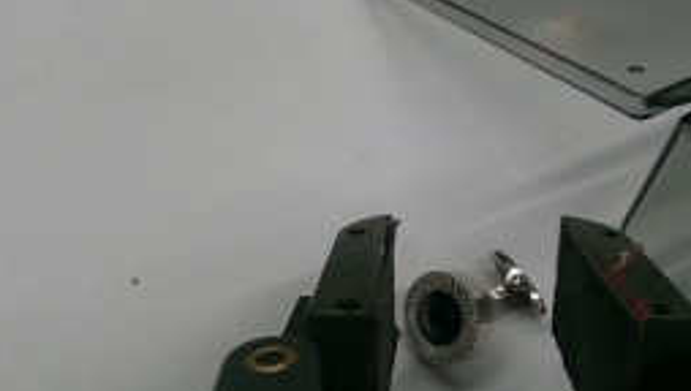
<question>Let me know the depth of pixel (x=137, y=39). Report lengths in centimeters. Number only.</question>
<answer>17.8</answer>
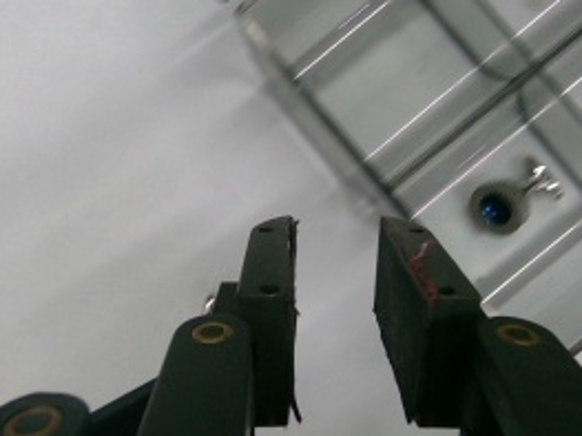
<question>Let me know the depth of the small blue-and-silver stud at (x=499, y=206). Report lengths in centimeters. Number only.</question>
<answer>15.6</answer>
